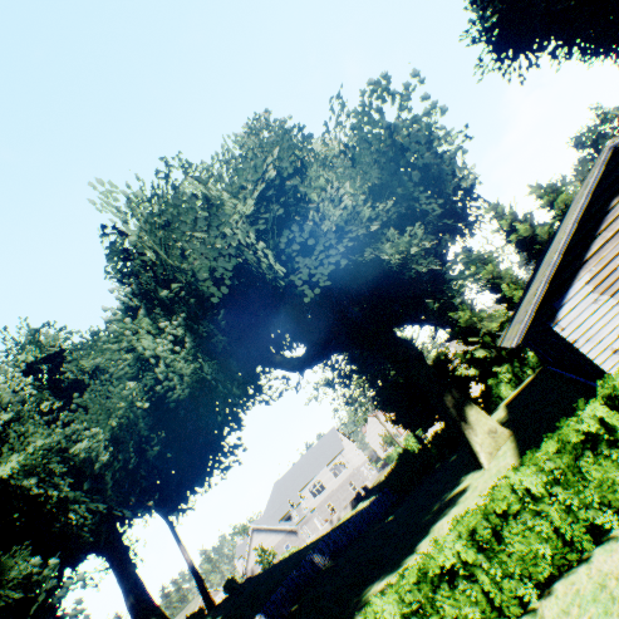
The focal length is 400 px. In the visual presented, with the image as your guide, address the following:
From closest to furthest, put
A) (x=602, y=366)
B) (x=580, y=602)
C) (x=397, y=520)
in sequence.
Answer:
(x=580, y=602) → (x=602, y=366) → (x=397, y=520)

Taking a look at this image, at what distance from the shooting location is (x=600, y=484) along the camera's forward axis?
8239 mm

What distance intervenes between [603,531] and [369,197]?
593 inches

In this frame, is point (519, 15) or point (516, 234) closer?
point (519, 15)

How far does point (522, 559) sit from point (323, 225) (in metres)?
12.2

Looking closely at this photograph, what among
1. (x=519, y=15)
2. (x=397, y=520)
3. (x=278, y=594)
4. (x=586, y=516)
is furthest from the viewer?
(x=397, y=520)

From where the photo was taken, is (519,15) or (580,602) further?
(519,15)

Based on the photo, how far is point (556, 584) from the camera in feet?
27.1

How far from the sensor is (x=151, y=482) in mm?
34905

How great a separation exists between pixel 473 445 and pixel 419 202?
507 inches

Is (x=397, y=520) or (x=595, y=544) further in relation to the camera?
(x=397, y=520)

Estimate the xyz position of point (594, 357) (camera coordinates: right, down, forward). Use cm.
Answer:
(857, 140, 1220)

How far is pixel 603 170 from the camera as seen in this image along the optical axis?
12409 mm

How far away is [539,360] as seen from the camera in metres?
34.4

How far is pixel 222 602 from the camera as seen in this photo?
119 feet

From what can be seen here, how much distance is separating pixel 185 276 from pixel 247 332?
7976 millimetres

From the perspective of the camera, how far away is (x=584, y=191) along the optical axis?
39.5 ft

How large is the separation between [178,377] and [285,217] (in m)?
9.09

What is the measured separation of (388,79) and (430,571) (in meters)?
19.5

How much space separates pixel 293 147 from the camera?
16.0 metres

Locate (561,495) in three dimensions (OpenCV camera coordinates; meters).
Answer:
(5.11, 3.73, 8.34)

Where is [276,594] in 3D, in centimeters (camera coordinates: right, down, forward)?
(-194, 1664, 2443)

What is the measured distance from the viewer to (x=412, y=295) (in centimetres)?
2181
